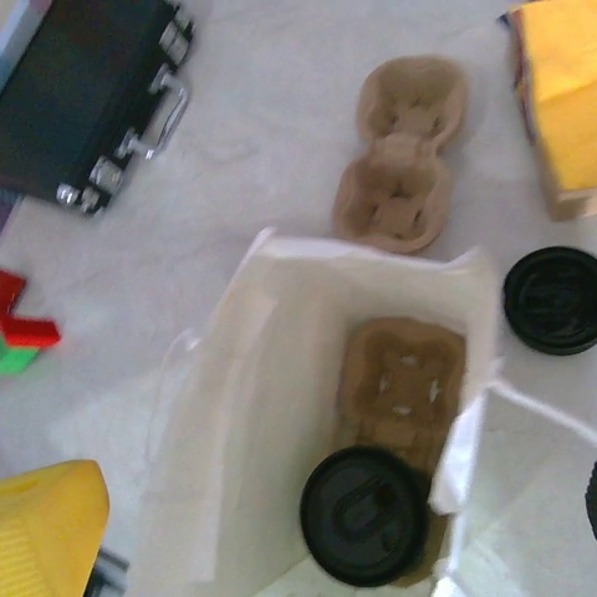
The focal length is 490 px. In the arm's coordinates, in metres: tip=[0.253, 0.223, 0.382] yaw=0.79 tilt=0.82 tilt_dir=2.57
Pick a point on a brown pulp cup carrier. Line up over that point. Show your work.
Brown pulp cup carrier: at (393, 192)
Where the gripper would land: (439, 471)
Gap right in the image ≈ -0.026 m
Gap up in the image ≈ 0.270 m
Image right, in the arm's axes = (cos(yaw), sin(yaw)) = (cos(0.79), sin(0.79)) = (0.704, 0.710)
Image up, in the arm's axes = (-sin(yaw), cos(yaw)) = (-0.710, 0.704)
Move = gap right · image right + gap up · image up = -0.026 · (0.704, 0.710) + 0.270 · (-0.710, 0.704) = (-0.210, 0.172) m
Goal = tip + move = (0.253, 0.223) + (-0.210, 0.172) = (0.043, 0.395) m
Distance to move = √((-0.210)² + 0.172²) = 0.271 m
Lined up already (within 0.02 m)? 0.271 ≥ 0.02, so no
